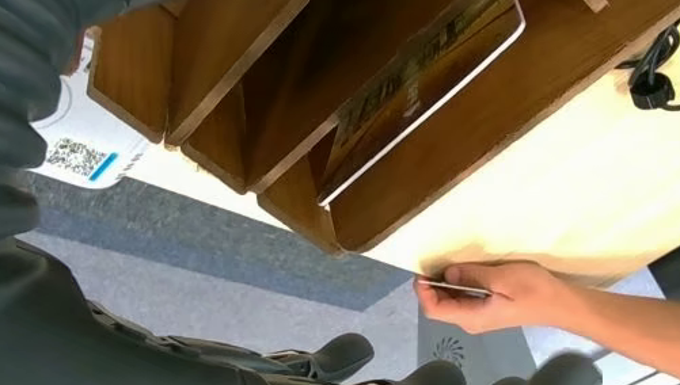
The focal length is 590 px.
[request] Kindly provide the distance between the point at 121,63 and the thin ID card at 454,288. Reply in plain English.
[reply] Going straight from the point at 121,63 to the thin ID card at 454,288 covers 35 centimeters.
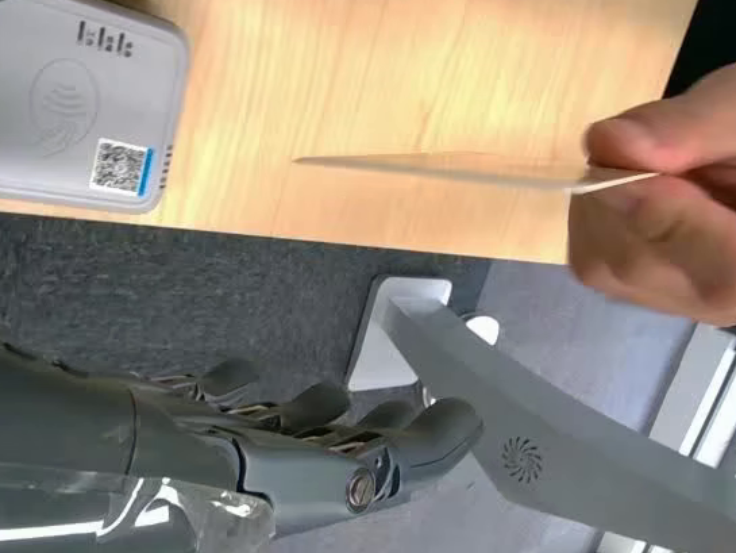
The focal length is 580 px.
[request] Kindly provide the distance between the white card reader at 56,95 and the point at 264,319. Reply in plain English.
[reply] Going straight from the white card reader at 56,95 to the point at 264,319 covers 105 centimeters.
